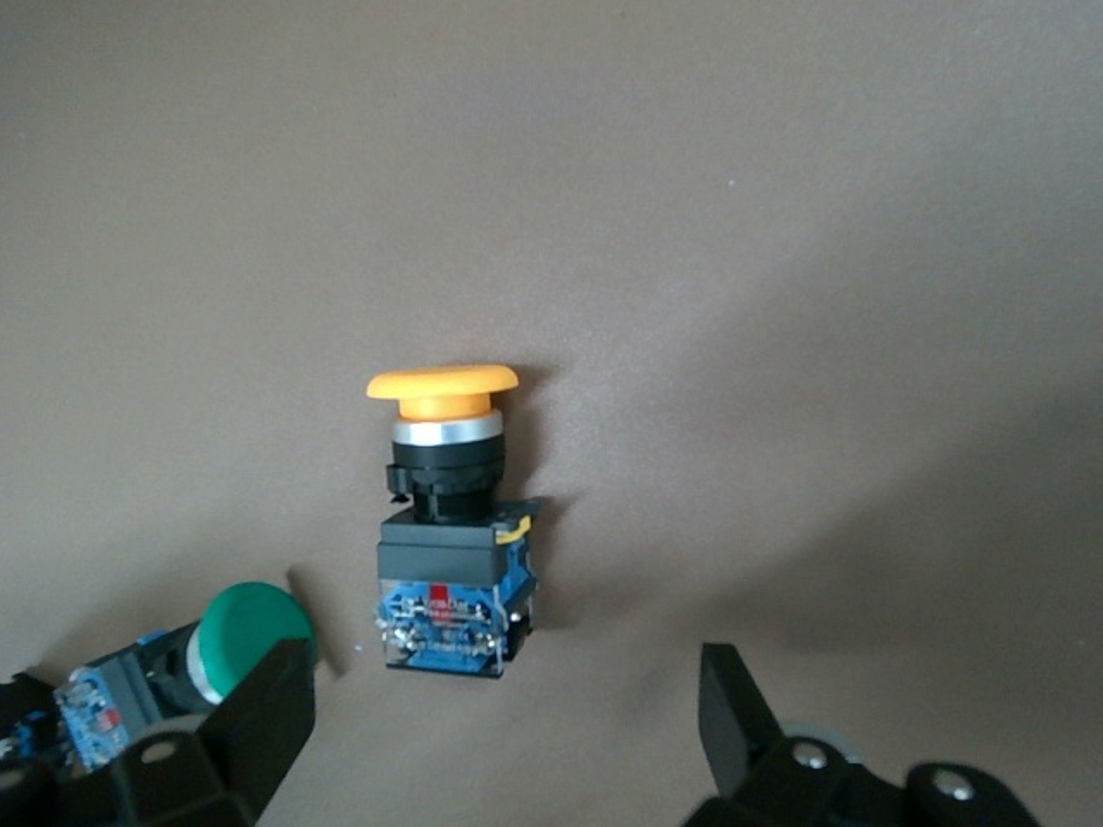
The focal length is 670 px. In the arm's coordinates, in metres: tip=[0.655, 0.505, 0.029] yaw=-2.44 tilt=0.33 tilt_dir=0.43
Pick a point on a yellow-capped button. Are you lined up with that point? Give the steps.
Yellow-capped button: pixel (435, 395)
Where the gripper would land: (514, 655)
Offset right in the picture ~ -0.015 m
Offset up in the picture ~ 0.065 m
Picture right, in the arm's axes = (cos(yaw), sin(yaw)) = (cos(-2.44), sin(-2.44)) = (-0.764, -0.645)
Picture up, in the arm's axes = (-sin(yaw), cos(yaw)) = (0.645, -0.764)
Move = offset right * picture right + offset up * picture up = -0.015 * (-0.764, -0.645) + 0.065 * (0.645, -0.764) = (0.053, -0.040) m
Target = tip + move = (0.655, 0.505) + (0.053, -0.040) = (0.708, 0.465) m
Distance to move = sqrt(0.053**2 + (-0.040)**2) = 0.066 m
Lined up (within 0.02 m)? 0.066 >= 0.02, so no
